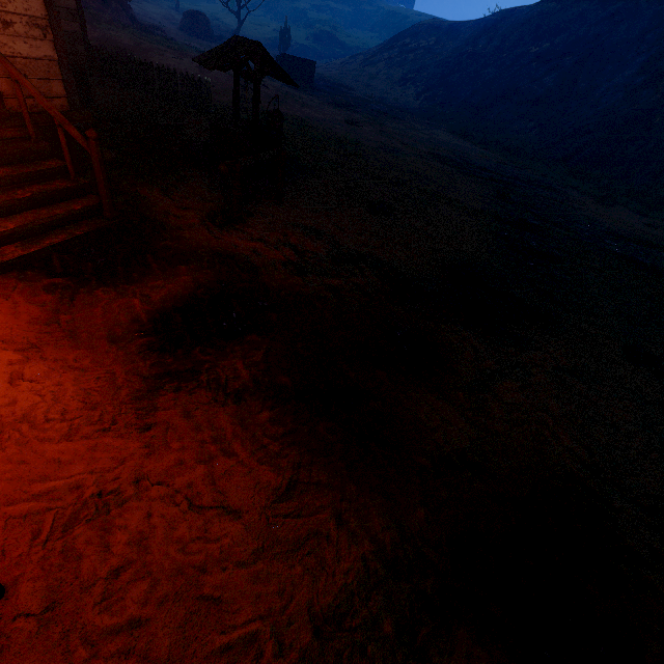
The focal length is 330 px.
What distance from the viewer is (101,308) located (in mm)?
3336

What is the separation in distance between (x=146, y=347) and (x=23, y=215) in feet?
8.04

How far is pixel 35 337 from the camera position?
2.92 metres

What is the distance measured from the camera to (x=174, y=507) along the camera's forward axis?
2104 mm

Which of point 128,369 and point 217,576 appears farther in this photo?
point 128,369

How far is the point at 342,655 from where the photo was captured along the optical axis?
5.75 feet

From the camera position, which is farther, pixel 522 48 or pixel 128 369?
pixel 522 48

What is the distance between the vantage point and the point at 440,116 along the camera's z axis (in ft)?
96.3

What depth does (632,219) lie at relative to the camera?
12.5 meters

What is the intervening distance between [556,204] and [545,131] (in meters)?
17.8

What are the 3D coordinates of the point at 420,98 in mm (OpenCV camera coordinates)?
(8537, -22517, 31953)

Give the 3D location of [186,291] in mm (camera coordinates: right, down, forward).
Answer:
(-1681, -473, 3828)

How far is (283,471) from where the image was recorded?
2443 mm

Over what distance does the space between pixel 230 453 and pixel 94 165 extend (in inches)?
156

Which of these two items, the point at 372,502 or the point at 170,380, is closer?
the point at 372,502

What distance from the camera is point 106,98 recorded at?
966 cm

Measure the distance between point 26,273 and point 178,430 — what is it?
8.82 ft

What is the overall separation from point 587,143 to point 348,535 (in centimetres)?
2580

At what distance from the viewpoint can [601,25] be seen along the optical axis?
88.8 ft

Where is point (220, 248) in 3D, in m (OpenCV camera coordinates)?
(-1.58, -1.19, 4.71)

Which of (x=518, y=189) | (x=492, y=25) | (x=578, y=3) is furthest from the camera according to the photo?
(x=492, y=25)

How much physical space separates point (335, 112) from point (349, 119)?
1838mm

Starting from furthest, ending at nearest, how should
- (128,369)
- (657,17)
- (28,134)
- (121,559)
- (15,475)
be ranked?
(657,17) → (28,134) → (128,369) → (15,475) → (121,559)
